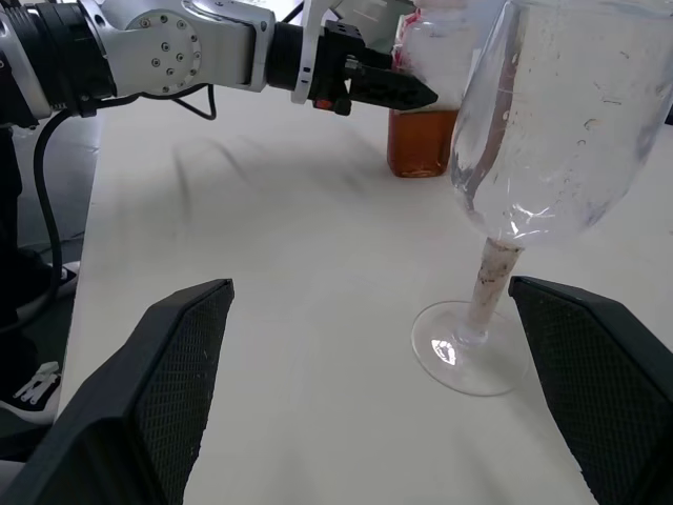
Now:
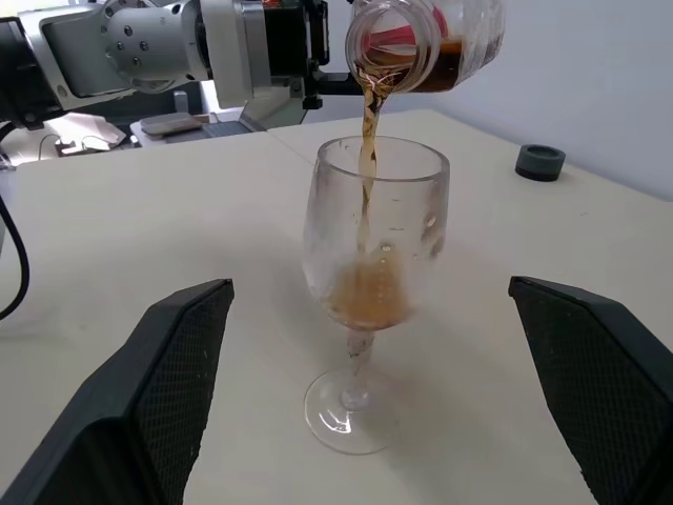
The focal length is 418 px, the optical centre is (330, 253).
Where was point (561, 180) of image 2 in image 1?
out of view
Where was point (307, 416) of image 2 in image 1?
[418, 347]
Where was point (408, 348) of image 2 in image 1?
hidden
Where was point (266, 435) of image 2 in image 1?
[373, 362]
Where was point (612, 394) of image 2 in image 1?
on the gripper
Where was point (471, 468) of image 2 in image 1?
hidden
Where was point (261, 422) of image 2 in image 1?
[366, 348]
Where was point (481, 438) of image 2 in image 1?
hidden
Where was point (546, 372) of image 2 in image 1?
on the gripper
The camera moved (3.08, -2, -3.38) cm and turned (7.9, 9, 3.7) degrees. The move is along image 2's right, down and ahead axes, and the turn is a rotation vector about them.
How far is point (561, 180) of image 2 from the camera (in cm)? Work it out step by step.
In image 1: out of view, so can't triangulate
Depth ≈ 58.1 cm
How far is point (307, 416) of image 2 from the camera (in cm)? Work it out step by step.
In image 1: (418, 347)
Lens distortion: small
Without the rotation = (418, 347) rotated by (-7.9, -9, -3.7) degrees = (361, 403)
Shift in x = 361 − 307 = 54 px
Pixels from centre = 361 − 330 = 31 px
Depth = (focal length × move right − pixels from centre × move ahead) / shift = (418 × 3.08 − 31 × (-3.38)) / 54 = (1287.44 − (-104.78)) / 54 = 1392.22 / 54 = 25.8 cm
